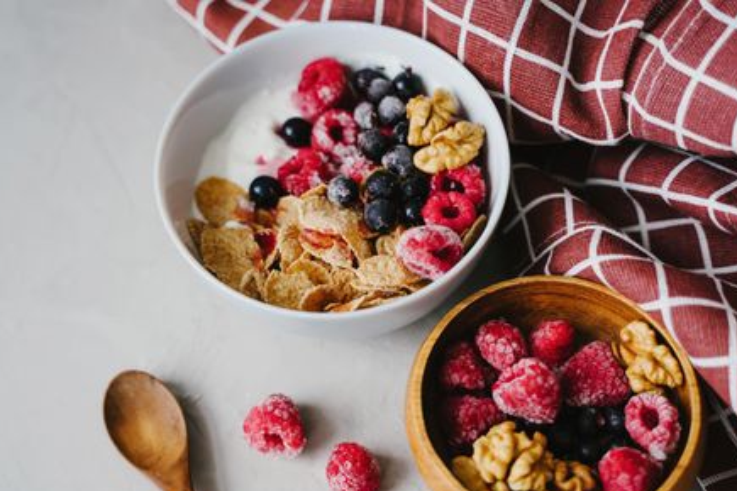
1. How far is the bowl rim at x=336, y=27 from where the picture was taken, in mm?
609 mm
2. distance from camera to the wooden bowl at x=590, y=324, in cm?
56.8 cm
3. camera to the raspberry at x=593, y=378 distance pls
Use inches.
21.5 in
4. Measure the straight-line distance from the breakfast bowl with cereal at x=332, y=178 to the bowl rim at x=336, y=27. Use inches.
2.7 in
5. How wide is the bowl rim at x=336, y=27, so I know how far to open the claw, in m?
0.143 m
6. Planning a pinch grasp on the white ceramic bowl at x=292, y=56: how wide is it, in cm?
14.8 cm
